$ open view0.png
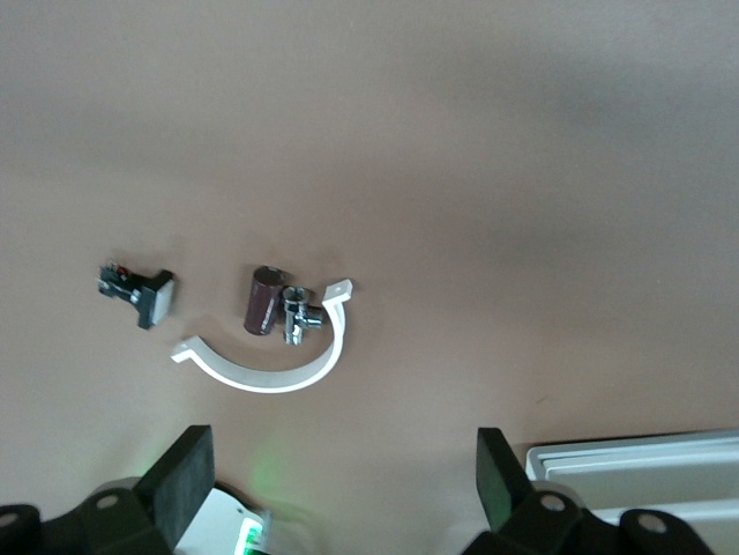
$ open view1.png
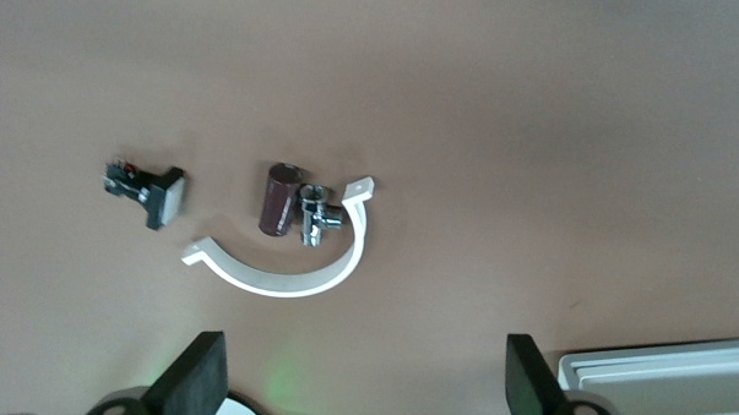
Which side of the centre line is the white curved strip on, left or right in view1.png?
left
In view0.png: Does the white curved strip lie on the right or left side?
left
